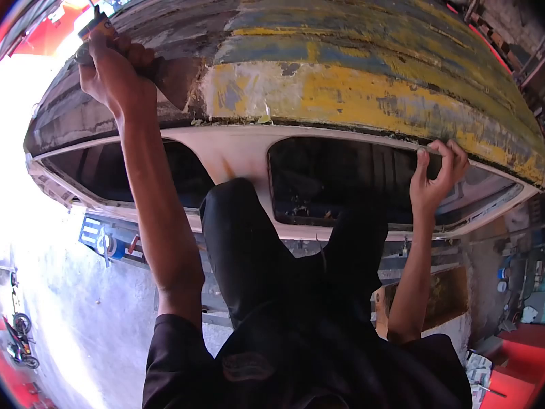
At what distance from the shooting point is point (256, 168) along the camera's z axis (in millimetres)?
402

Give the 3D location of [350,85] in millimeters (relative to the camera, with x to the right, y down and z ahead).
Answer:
(106, -162, 239)

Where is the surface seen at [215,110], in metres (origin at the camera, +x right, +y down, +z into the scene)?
(-0.084, -0.139, 0.280)

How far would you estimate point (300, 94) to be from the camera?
0.840 feet

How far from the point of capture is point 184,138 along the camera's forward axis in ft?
1.110

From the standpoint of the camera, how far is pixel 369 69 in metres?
0.222

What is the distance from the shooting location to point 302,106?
265 millimetres

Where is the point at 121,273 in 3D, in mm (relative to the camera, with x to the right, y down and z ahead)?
(-1828, 823, 1950)

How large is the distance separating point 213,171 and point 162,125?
0.530ft

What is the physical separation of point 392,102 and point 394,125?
35 millimetres

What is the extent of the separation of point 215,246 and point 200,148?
7.76 inches

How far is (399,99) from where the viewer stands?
23.5cm

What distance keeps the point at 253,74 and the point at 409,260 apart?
409 millimetres

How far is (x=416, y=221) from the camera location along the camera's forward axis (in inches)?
12.06

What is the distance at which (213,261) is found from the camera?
0.423m

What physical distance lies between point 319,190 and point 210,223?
0.552 meters

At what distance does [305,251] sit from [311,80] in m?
0.704

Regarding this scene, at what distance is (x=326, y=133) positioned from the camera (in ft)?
0.913
